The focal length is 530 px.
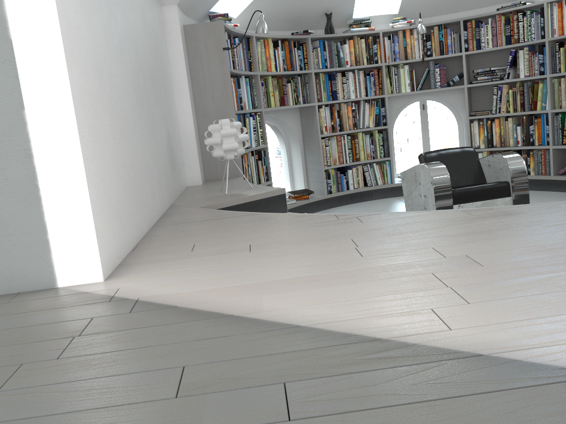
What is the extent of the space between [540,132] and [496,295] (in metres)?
5.23

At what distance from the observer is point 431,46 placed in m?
6.33

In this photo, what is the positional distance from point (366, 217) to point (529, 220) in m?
0.69

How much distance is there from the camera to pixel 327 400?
0.97 metres

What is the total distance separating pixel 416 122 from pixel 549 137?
86.6 ft

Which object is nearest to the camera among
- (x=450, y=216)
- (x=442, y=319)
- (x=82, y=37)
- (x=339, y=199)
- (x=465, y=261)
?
(x=442, y=319)

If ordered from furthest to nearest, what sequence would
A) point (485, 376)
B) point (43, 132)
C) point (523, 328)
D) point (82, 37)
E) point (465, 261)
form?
1. point (82, 37)
2. point (43, 132)
3. point (465, 261)
4. point (523, 328)
5. point (485, 376)

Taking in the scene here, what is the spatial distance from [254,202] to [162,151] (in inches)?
27.2

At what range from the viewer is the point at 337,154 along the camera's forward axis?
6.45m

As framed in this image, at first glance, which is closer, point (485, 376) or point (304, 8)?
point (485, 376)

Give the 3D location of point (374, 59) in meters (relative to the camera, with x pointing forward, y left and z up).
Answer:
(6.39, -1.11, 1.86)

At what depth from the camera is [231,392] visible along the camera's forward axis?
104 centimetres

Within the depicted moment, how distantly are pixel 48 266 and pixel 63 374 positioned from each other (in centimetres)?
78

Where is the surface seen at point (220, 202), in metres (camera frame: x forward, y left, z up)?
(3.41, 0.41, 0.06)

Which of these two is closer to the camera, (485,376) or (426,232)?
(485,376)

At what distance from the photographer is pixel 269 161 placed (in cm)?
564

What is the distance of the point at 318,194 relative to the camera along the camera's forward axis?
255 inches

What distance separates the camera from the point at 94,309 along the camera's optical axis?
1.62 metres

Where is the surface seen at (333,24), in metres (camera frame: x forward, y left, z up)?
(6.46, -0.62, 2.32)

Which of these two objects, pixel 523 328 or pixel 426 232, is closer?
pixel 523 328

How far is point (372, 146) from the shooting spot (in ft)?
21.5

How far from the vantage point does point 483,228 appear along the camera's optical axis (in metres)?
2.02

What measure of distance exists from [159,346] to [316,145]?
17.1 feet
